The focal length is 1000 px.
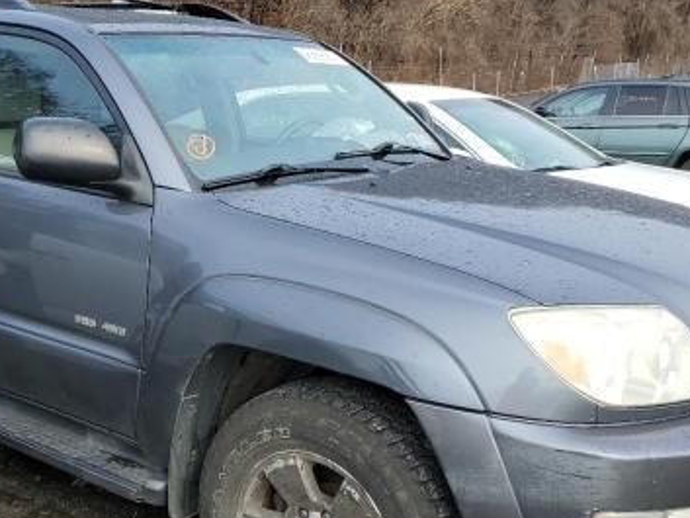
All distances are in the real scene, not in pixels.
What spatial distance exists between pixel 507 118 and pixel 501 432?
18.0 feet

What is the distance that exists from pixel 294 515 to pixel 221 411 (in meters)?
0.40

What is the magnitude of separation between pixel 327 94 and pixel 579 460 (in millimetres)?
1931

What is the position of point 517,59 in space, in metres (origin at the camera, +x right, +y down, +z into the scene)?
(8.33, -9.71, 50.04)

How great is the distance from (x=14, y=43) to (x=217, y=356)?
148cm

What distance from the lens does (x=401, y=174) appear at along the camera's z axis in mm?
3434

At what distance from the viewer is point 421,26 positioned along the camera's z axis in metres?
39.7

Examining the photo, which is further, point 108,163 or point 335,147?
point 335,147

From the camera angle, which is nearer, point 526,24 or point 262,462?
point 262,462

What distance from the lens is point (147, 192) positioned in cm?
299

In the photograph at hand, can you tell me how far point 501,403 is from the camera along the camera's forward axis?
2406 mm

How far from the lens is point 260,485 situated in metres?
2.82

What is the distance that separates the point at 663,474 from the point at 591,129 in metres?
11.4

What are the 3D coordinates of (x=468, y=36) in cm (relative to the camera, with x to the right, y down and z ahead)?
(533, -974, 4474)

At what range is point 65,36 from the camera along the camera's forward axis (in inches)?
131

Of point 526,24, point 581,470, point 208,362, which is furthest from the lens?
point 526,24

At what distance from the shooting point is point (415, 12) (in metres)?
39.3

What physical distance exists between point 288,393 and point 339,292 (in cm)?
33

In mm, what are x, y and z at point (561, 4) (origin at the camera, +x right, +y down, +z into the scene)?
(11832, -13932, 56633)

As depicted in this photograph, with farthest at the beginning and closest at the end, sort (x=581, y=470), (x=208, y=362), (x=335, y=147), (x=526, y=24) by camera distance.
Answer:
(x=526, y=24)
(x=335, y=147)
(x=208, y=362)
(x=581, y=470)

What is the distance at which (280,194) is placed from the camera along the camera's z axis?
9.94ft

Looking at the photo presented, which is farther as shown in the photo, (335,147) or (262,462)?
(335,147)

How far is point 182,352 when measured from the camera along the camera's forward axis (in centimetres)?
285
